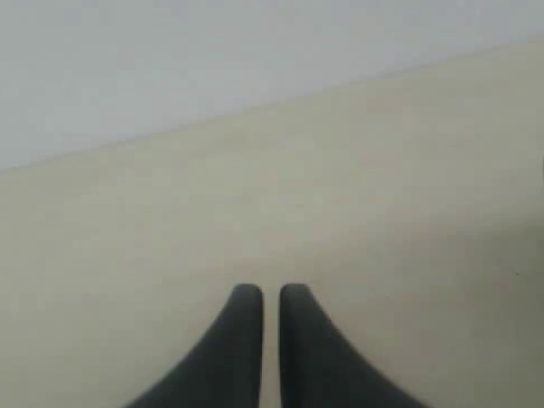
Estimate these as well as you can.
Q1. Estimate depth: the surface at 233,142. I need it in inches.
A1. 25.7 inches

Q2. Depth comparison between the surface at 389,108 and the surface at 349,210: which is farther?
A2. The surface at 389,108

Q3. Guess how far the surface at 58,109 is from the lens. I need it in inches.
A3. 28.2 inches

Q4. Is the surface at 265,32 further away from the camera than the surface at 22,377?
A4. Yep

Q5. Distance of the surface at 415,301 from the lens? I need it in inches.
A5. 14.5 inches

Q6. If you measured straight from the surface at 22,377 to the surface at 233,142 with a ruler, what would you get? I need it in inches.
A6. 13.5 inches

